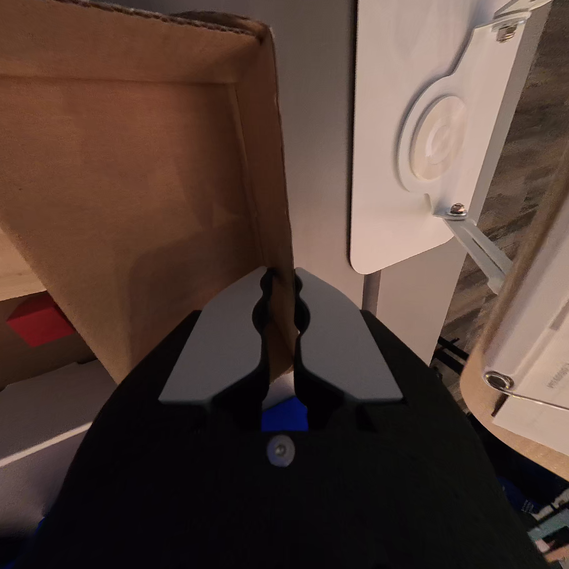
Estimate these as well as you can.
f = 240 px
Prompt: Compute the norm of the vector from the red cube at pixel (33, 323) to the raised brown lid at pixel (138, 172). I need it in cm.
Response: 10.3 cm

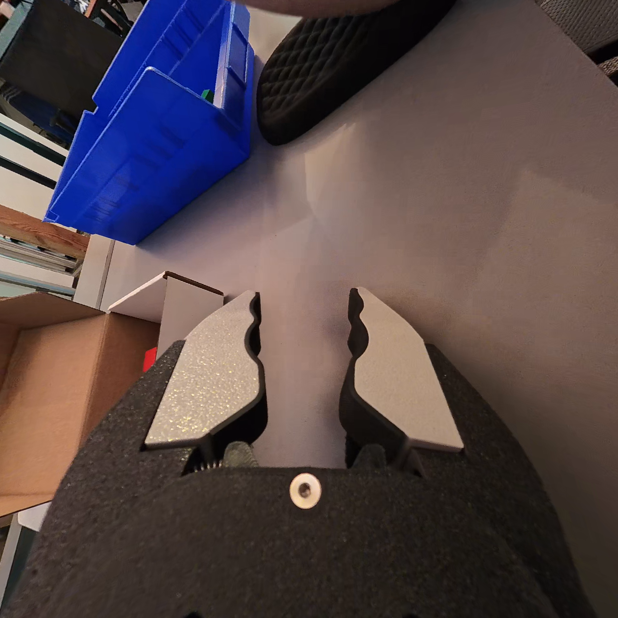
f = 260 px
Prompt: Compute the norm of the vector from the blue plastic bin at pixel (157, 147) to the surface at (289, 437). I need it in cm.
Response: 28.7 cm

